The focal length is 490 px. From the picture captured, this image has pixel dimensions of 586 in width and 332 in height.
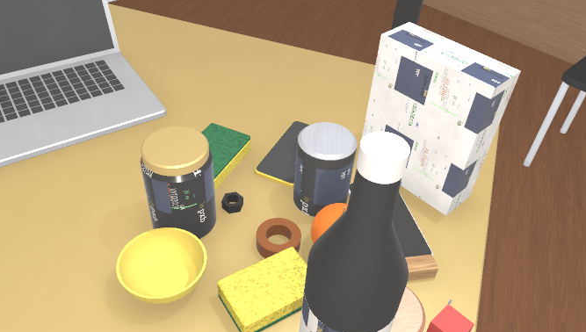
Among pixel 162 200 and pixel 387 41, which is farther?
pixel 387 41

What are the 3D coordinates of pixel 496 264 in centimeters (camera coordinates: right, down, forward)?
(74.0, 35.9, 180.3)

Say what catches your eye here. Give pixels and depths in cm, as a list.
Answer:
- sponge (264,292): 53.6 cm
- bottle (356,271): 33.8 cm
- jar (179,180): 54.3 cm
- bowl (162,265): 58.4 cm

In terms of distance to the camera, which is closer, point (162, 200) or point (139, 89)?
point (162, 200)

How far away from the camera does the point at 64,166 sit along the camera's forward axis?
710mm

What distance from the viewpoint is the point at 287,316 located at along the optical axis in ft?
1.788

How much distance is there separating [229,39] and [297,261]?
60.6 cm

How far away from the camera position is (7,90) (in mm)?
823

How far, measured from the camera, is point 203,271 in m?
0.542

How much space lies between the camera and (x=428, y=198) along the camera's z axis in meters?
0.687

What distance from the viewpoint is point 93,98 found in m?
0.819

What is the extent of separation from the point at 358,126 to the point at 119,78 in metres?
0.427

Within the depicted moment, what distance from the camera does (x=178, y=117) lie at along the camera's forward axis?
814mm

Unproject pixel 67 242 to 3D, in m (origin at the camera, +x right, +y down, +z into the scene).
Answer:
(-0.278, 0.095, 0.607)

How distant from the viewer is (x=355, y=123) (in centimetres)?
82.8

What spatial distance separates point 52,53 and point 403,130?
63.2 centimetres

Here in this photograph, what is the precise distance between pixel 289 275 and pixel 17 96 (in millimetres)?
571

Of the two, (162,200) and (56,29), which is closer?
(162,200)
